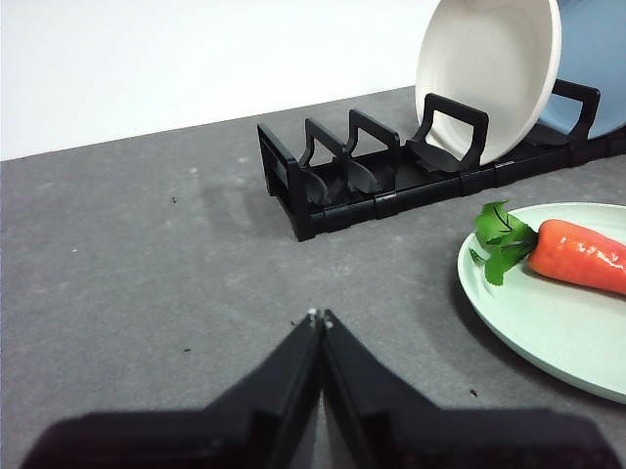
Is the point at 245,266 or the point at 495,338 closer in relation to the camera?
the point at 495,338

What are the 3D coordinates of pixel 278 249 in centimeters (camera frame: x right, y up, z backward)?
(-3.7, -1.3, -39.5)

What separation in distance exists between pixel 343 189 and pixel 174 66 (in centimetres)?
40.2

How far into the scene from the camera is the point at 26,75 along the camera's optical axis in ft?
2.05

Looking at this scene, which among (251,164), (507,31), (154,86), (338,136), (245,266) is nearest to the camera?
(245,266)

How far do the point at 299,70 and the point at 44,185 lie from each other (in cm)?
43.0

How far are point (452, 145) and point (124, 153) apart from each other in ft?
1.49

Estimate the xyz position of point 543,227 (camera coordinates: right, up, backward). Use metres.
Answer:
(0.159, 0.006, -0.318)

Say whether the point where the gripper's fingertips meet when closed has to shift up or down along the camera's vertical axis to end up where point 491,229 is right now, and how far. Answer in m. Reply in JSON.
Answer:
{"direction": "up", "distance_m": 0.034}

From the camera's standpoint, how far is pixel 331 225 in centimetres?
40.9

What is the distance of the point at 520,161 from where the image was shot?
0.46 m

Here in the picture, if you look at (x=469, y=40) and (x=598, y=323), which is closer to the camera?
(x=598, y=323)

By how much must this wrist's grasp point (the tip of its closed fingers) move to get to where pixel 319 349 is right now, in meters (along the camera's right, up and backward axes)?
(-0.001, 0.001, 0.012)

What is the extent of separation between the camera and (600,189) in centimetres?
43.7

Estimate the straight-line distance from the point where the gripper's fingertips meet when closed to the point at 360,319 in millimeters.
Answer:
192

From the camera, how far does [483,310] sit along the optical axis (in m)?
0.27

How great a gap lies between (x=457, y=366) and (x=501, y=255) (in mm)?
94

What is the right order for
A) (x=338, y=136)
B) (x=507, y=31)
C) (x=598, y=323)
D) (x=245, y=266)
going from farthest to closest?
(x=338, y=136) > (x=507, y=31) > (x=245, y=266) > (x=598, y=323)

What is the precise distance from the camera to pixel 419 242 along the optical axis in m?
0.39

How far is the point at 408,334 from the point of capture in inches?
11.60

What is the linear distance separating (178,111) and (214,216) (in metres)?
0.34

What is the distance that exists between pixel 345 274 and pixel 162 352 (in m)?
0.15

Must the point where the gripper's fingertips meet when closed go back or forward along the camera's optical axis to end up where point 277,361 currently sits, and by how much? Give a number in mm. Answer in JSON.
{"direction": "back", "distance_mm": 26}

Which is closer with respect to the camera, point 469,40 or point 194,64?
point 469,40

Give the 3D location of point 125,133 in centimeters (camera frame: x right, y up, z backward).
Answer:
(-30.8, 16.2, -70.8)

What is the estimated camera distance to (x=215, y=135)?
26.74 inches

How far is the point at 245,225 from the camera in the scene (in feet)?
1.43
